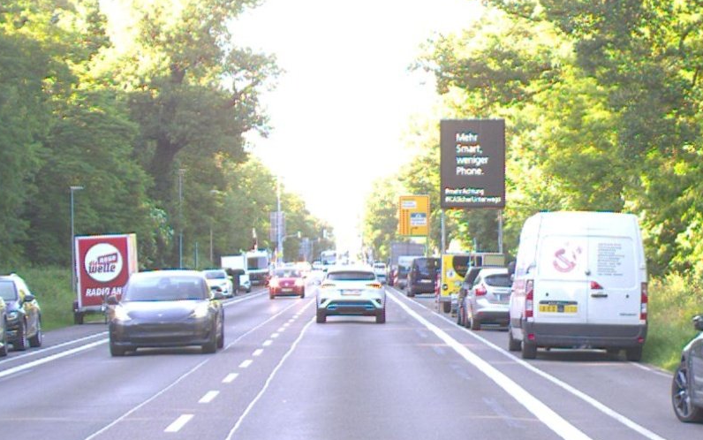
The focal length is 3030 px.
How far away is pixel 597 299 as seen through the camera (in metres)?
49.0

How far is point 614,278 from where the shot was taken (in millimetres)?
49080

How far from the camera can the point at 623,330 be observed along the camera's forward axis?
4907 centimetres

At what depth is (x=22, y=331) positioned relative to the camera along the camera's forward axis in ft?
173
